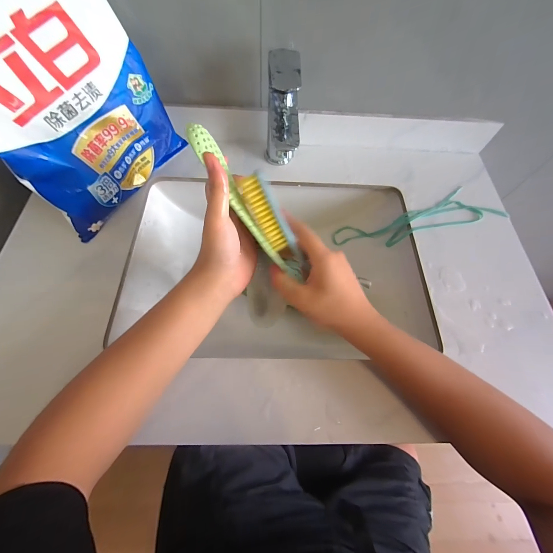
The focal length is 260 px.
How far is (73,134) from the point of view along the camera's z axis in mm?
336

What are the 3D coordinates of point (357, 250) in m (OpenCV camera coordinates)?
(0.159, -0.050, 0.512)

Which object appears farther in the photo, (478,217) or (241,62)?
(478,217)

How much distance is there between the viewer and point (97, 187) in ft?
1.153

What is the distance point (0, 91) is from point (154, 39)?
201 millimetres

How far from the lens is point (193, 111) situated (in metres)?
0.431

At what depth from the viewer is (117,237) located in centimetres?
39.3

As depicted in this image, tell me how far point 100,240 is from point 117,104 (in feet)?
0.620

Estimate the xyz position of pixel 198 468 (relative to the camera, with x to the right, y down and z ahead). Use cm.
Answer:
(-14.1, 34.5, 47.1)

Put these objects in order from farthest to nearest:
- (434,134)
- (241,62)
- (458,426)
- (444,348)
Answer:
(434,134) > (241,62) > (444,348) > (458,426)

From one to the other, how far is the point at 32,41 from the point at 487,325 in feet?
2.137

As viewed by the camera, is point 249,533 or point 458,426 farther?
point 249,533

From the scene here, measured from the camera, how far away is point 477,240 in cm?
42.2

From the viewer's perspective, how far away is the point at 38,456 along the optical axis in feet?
0.697

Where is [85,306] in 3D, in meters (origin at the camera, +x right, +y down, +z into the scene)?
(-0.252, 0.040, 0.346)

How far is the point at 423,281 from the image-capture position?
0.392 metres

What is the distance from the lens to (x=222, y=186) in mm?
254

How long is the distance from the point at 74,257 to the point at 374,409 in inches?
17.73

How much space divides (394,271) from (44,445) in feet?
1.562

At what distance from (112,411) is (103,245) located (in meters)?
0.248

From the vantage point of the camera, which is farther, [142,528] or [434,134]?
[142,528]

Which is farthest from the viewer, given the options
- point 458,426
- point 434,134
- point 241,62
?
point 434,134

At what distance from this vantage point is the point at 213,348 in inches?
16.04
